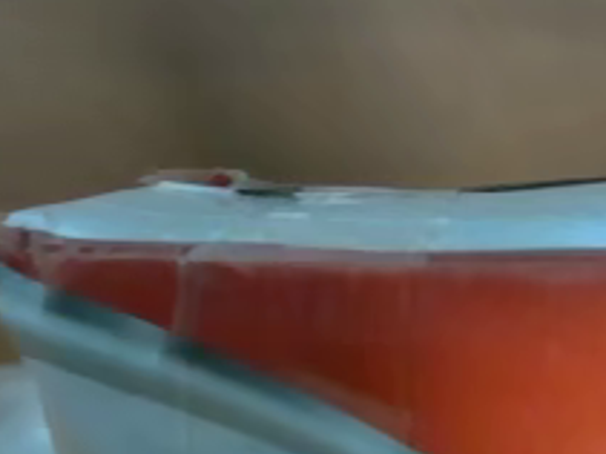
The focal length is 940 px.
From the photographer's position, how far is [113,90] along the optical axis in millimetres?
322

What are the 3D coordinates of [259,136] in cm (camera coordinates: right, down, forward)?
(-1.2, -2.9, 32.8)

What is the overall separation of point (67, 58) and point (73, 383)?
0.276 meters

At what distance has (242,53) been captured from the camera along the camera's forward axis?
0.338 metres

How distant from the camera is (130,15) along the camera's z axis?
0.334 metres

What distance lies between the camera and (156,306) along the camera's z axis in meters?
0.057

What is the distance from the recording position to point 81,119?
31.6cm

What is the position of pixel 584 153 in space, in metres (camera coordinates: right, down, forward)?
(0.109, -0.029, 0.355)

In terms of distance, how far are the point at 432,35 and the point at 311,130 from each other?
6.6 cm

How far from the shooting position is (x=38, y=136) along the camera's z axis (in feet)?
1.020

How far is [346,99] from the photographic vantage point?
0.341 m

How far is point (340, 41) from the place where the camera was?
0.349 meters

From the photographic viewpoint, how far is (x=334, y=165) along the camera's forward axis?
1.080ft

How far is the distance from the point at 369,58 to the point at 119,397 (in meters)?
0.300

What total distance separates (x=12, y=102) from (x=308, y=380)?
0.276 m

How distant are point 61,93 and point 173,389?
0.895 feet

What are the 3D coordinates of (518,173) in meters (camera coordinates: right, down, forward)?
(0.080, -0.020, 0.344)
